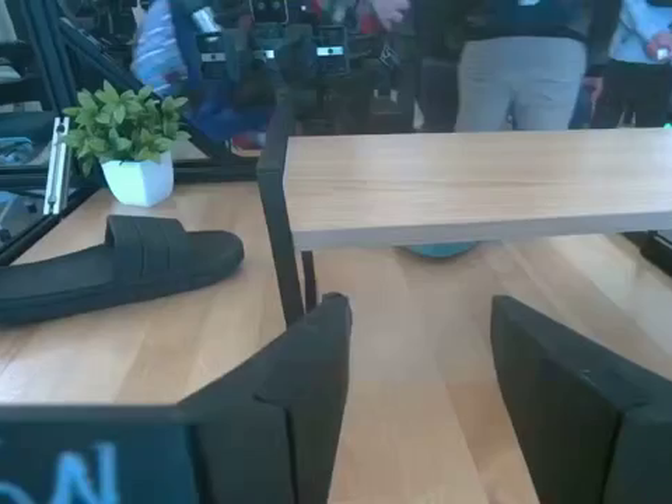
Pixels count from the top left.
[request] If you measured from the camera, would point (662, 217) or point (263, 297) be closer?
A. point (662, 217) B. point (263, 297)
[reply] A. point (662, 217)
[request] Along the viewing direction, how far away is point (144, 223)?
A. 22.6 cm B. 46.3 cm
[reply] B. 46.3 cm
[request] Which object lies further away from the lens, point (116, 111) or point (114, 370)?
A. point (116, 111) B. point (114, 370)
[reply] A. point (116, 111)
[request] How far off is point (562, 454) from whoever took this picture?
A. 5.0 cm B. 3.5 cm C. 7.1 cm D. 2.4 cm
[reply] C. 7.1 cm
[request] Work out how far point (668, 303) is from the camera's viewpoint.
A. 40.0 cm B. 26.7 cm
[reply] A. 40.0 cm
